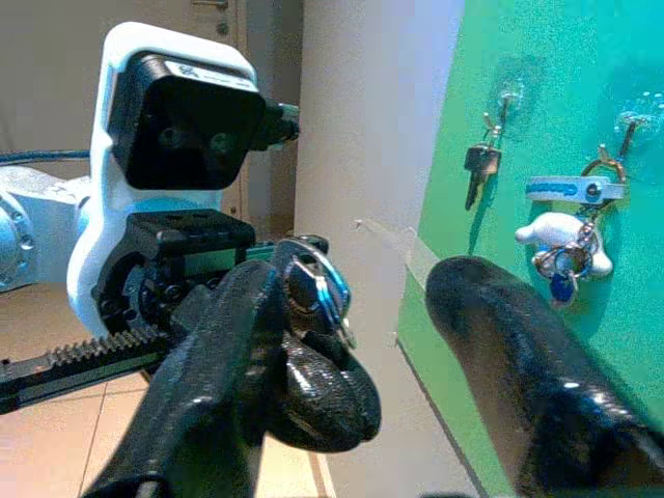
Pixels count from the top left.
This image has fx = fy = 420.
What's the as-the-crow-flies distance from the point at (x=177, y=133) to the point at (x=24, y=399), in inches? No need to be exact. 3 in
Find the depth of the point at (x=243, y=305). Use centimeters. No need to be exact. 8 cm
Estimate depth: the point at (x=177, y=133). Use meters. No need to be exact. 0.13 m
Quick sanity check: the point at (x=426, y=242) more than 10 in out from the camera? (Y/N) Y
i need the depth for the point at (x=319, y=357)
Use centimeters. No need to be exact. 9 cm
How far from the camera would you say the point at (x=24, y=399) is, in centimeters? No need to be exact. 11 cm
